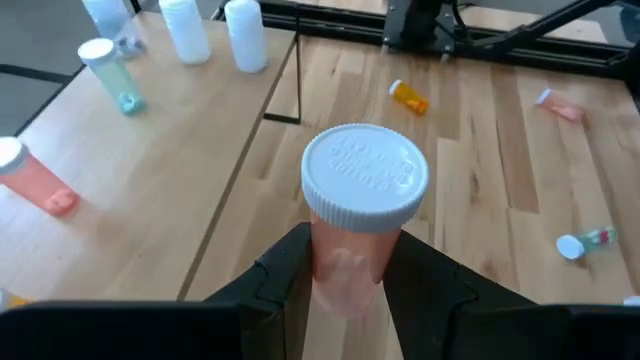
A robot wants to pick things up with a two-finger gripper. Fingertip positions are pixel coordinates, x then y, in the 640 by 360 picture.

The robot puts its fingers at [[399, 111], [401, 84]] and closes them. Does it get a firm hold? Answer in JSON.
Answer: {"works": true}

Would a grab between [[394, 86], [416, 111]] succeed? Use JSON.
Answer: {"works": false, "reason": "slips"}

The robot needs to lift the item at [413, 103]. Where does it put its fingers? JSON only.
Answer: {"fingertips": [[397, 109], [418, 91]]}

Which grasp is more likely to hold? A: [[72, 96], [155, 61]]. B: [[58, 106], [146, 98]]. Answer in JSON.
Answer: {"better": "A", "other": "misses"}

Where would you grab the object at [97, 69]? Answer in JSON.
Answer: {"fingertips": [[89, 77], [140, 79]]}

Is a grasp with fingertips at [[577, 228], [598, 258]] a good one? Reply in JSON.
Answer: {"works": true}

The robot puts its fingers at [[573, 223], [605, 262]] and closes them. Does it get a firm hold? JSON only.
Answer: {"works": true}

